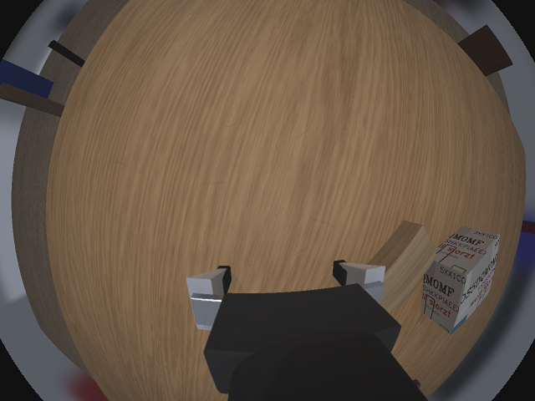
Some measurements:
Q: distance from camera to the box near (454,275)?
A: 0.100 m
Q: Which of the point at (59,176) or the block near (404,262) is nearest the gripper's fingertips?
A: the block near (404,262)
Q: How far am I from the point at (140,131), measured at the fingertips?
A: 0.167 m
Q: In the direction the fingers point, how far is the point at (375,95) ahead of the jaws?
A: 0.005 m
